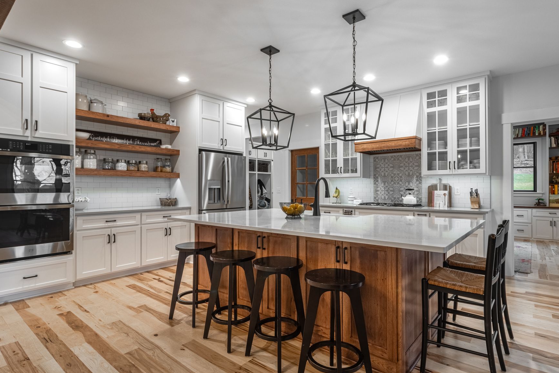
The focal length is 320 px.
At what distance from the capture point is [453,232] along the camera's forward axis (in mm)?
2000

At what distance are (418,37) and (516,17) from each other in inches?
31.8

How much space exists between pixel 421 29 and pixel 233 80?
2.49 meters

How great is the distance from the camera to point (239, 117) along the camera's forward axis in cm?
561

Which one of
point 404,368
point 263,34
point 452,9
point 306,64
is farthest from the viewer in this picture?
point 306,64

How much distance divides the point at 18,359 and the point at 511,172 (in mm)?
5356

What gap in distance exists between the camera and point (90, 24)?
3040mm

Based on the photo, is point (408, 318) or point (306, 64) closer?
point (408, 318)

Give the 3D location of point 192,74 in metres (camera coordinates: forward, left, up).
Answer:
(4.27, 1.14, 1.48)

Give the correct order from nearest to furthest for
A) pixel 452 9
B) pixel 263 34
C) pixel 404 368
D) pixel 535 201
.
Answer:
pixel 404 368
pixel 452 9
pixel 263 34
pixel 535 201

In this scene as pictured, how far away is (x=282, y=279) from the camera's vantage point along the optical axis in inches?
99.3

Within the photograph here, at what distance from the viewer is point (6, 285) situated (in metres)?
3.31

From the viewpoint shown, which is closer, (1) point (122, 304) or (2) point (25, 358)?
(2) point (25, 358)

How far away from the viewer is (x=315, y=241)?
2308 mm

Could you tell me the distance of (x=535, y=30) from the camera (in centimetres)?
303

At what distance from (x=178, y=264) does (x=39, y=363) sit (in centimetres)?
110

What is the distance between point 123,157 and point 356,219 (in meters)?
3.70

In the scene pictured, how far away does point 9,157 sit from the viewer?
10.9 feet

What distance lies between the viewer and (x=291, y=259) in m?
2.27

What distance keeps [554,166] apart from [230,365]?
311 inches

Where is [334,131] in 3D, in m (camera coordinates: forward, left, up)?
(5.61, -0.96, 0.97)

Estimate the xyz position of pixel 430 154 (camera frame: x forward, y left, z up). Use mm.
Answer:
(4558, -2187, 456)

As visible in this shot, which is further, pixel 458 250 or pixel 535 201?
pixel 535 201
